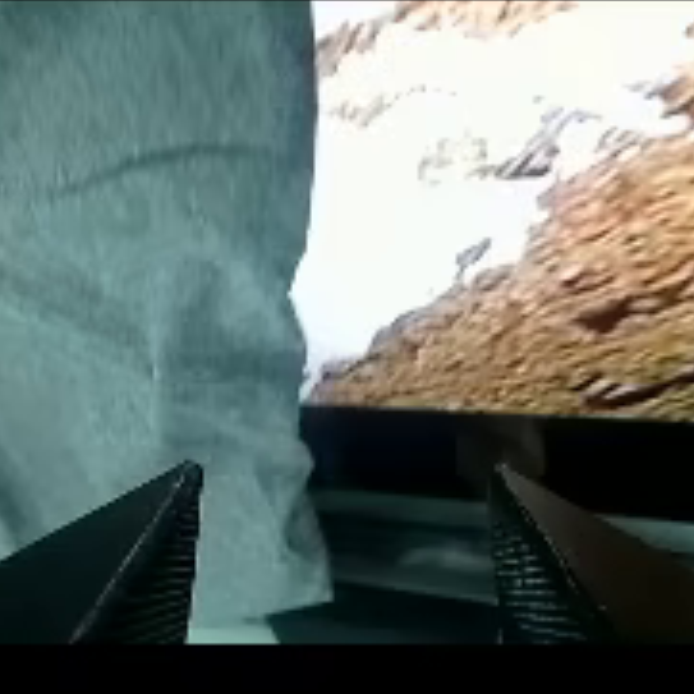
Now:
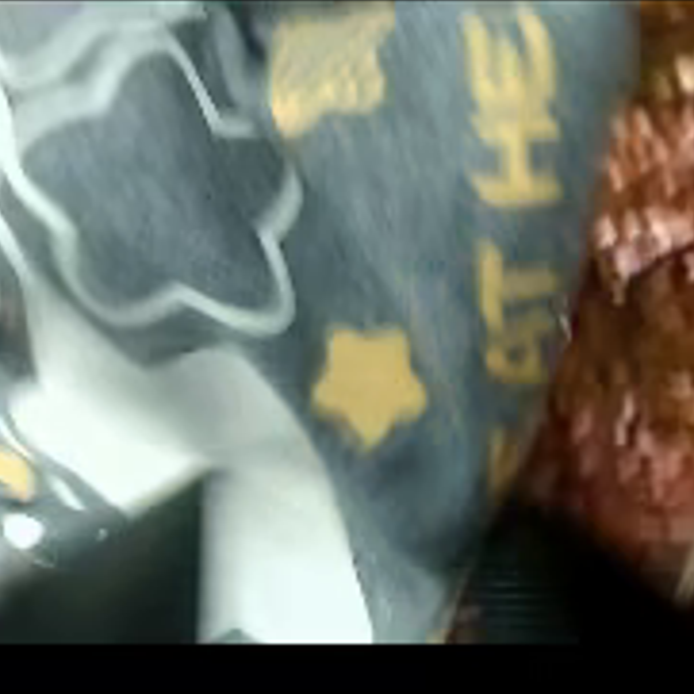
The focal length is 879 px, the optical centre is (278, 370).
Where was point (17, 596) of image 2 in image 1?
on the gripper
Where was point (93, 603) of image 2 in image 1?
on the gripper
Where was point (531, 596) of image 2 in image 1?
on the gripper
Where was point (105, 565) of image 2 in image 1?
on the gripper
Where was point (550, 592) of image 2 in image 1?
on the gripper
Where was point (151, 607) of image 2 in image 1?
on the gripper
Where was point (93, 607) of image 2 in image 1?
on the gripper
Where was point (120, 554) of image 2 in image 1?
on the gripper
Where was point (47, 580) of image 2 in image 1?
on the gripper
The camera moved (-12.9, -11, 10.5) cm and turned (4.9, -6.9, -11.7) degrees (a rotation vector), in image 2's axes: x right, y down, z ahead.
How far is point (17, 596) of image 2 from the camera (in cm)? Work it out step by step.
Same point in image 1: it moves with the camera, so can't triangulate
Estimated depth ≈ 11.2 cm
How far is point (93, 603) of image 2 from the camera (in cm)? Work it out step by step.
Same point in image 1: it moves with the camera, so can't triangulate
Estimated depth ≈ 11.1 cm
